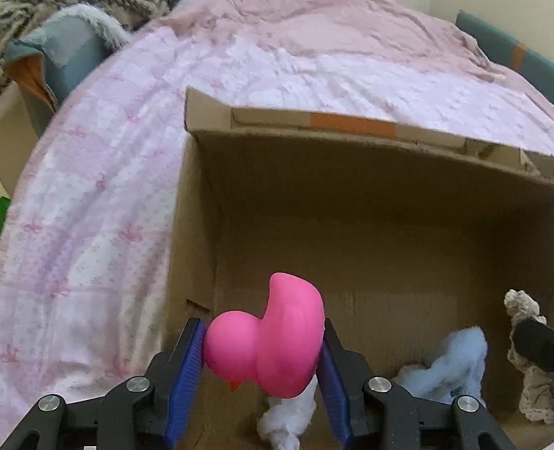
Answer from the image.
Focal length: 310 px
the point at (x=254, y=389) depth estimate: 20.0 centimeters
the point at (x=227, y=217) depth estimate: 24.3 centimeters
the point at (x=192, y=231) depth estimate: 15.5 centimeters
